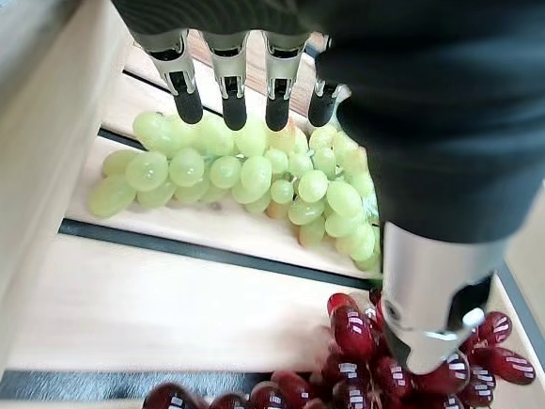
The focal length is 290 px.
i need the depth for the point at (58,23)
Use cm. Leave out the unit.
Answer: 8.9
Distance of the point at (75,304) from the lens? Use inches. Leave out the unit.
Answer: 5.5
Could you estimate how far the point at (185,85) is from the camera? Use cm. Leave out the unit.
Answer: 14.3
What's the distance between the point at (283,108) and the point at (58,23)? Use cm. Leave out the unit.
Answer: 10.8
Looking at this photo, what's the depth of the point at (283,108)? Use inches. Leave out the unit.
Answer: 6.7
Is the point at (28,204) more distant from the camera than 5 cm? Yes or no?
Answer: Yes.
